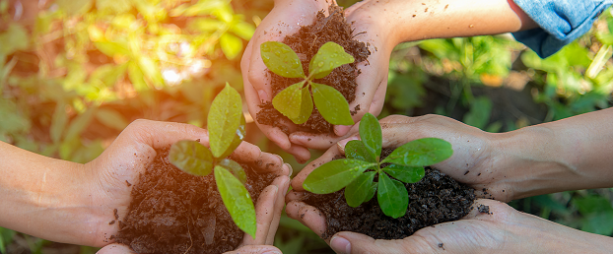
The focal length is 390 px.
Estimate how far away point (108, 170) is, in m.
0.365
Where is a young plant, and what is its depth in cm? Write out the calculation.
Pixel: (216, 157)
Endpoints: (214, 99), (241, 229)
Size in the image = sqrt((241 - 214)**2 + (229 - 99)**2) = 133 px
True size ~ 9.5 cm
Distance = focal length * true size / size in the image = 390 * 9.5 / 133 = 27.9 cm
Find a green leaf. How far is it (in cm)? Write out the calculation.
Pixel: (224, 119)
Endpoints: (216, 157), (231, 87)
Size in the image = sqrt((231 - 216)**2 + (157 - 87)**2) = 72 px
True size ~ 5.1 cm
Distance = focal length * true size / size in the image = 390 * 5.1 / 72 = 27.6 cm
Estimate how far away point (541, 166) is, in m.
0.424
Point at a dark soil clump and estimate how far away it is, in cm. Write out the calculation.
Pixel: (418, 215)
Endpoints: (327, 219), (473, 197)
Size in the image = sqrt((473 - 327)**2 + (219 - 197)**2) = 148 px
True size ~ 13.6 cm
Distance = focal length * true size / size in the image = 390 * 13.6 / 148 = 35.8 cm
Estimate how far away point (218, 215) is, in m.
0.342
